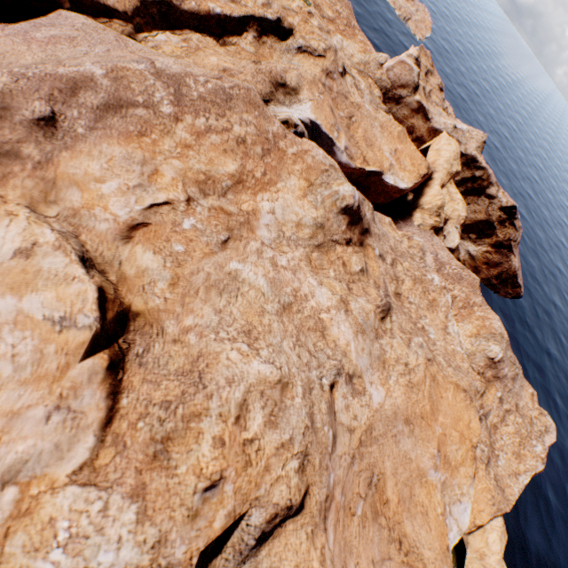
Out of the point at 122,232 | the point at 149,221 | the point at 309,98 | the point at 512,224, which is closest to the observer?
the point at 122,232

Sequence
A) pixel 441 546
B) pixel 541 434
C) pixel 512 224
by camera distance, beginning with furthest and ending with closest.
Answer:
pixel 512 224, pixel 541 434, pixel 441 546

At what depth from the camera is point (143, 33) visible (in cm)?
2277

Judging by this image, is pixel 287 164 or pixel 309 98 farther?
pixel 309 98

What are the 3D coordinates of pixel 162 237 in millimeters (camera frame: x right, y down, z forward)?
(-6645, -2556, 15578)

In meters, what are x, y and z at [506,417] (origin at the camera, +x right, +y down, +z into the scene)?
(26.30, 15.80, 33.59)

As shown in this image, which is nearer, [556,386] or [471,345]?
[471,345]

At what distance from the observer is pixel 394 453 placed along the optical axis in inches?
697

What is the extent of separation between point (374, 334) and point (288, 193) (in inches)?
479

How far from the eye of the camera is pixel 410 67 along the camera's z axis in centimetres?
4584

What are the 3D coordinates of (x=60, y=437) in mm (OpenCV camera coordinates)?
(-7841, 5409, 9977)

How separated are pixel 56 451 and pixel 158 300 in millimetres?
6694

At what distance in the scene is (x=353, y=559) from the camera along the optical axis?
13906 millimetres

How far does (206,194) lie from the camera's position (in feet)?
58.3

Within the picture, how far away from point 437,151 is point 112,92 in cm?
4522

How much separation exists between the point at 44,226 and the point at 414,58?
61795 mm

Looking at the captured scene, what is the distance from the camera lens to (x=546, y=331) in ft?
210

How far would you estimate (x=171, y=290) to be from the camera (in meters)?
14.4

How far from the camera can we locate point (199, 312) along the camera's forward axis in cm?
1448

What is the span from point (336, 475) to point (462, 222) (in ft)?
143

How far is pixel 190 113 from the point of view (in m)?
18.1

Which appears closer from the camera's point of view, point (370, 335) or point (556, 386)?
point (370, 335)

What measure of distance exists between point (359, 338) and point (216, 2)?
3208 centimetres
